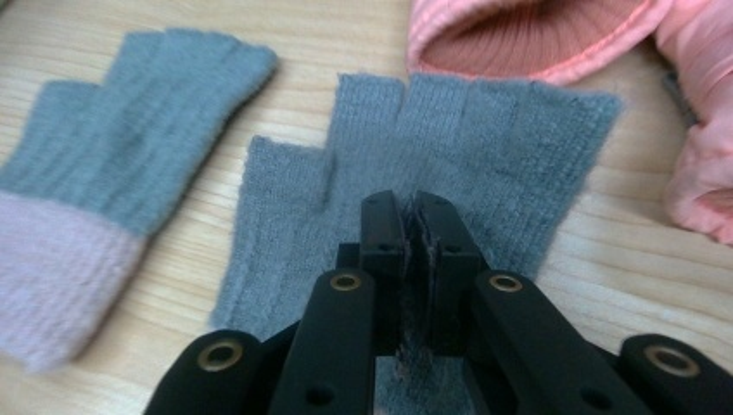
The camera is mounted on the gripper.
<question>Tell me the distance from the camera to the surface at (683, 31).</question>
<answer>13.1 centimetres</answer>
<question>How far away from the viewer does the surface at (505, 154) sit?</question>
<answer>9.5 centimetres</answer>
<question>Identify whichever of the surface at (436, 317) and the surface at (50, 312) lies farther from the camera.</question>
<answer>The surface at (50, 312)</answer>
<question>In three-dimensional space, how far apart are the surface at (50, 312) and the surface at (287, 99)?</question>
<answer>12.0 centimetres</answer>
